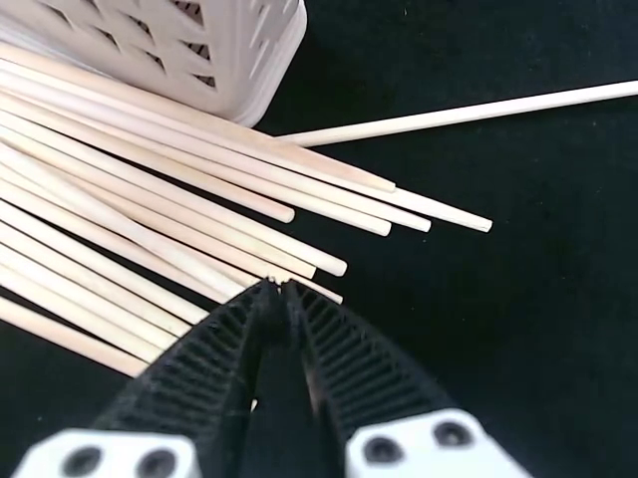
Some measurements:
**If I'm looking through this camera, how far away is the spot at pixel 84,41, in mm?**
141 mm.

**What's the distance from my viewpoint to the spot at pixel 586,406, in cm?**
15.9 cm.

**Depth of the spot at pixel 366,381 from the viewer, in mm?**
93 mm.

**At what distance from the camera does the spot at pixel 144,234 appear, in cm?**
15.0 cm.

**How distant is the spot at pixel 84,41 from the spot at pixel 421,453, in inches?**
5.8 in.

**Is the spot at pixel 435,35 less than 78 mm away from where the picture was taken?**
No.

